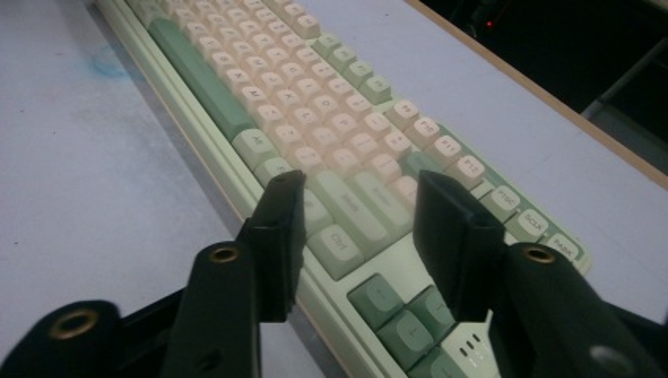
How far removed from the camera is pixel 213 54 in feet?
0.718

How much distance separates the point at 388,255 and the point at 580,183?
24.6 cm

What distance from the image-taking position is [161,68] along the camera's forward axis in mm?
211

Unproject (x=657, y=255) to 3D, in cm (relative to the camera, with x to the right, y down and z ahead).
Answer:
(25.8, 5.4, 27.1)

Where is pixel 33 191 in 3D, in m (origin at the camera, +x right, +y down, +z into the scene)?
(-0.139, 0.001, 0.158)

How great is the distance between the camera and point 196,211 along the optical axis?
6.92 inches

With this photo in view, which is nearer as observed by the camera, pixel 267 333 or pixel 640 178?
pixel 267 333

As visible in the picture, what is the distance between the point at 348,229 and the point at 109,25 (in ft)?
0.803

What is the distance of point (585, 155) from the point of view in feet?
1.127

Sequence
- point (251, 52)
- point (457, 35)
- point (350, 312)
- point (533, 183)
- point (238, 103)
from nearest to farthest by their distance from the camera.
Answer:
point (350, 312) < point (238, 103) < point (251, 52) < point (533, 183) < point (457, 35)

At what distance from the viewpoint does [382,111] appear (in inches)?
9.20

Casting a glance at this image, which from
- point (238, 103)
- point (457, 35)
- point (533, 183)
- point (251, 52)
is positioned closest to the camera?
point (238, 103)

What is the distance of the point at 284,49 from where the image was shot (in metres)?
0.248

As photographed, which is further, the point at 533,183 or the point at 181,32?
the point at 533,183

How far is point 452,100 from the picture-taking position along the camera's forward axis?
0.339 m

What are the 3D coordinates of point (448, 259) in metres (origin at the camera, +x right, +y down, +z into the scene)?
(0.028, 0.017, 0.083)

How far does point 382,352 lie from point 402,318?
1.5 cm

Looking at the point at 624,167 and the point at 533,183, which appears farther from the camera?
the point at 624,167

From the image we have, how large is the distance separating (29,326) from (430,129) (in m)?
0.216

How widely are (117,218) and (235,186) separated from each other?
57 mm

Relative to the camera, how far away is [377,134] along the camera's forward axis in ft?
0.684

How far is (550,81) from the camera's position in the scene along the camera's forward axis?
5.031 feet

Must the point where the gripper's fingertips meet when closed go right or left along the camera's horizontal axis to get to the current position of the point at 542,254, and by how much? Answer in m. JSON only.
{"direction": "right", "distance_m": 0.035}

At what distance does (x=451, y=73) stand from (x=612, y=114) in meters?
1.395

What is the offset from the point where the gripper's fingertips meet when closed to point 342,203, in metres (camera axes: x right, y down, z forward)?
(-0.004, 0.001, 0.056)

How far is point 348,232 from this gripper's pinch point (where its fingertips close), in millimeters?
53

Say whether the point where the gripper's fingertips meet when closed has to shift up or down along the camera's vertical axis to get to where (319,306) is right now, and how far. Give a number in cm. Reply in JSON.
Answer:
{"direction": "down", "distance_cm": 4.3}
